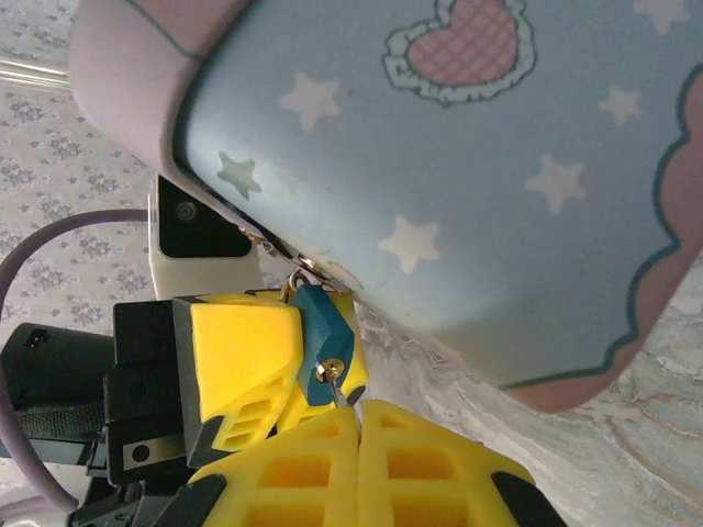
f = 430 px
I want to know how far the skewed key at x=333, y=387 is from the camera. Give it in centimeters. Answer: 11.2 cm
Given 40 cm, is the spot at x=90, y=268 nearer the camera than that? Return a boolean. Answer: false
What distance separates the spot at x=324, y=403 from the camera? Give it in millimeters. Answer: 117 mm
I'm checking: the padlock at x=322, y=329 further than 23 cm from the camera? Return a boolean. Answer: false
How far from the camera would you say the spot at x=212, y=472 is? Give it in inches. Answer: 2.6 in
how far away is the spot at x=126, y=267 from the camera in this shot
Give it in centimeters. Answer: 75.6 cm
